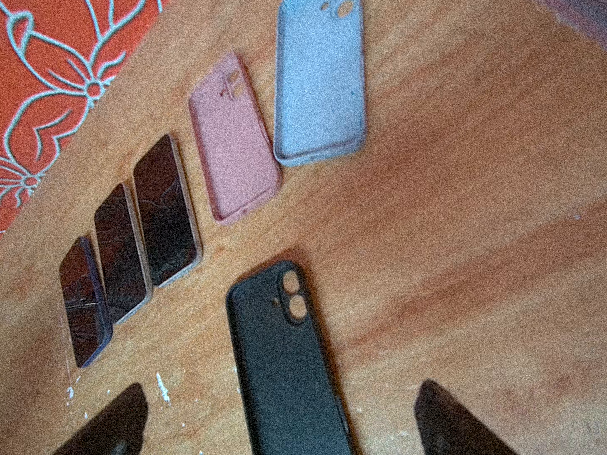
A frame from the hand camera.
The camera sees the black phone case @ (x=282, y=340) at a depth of 8.1 inches.
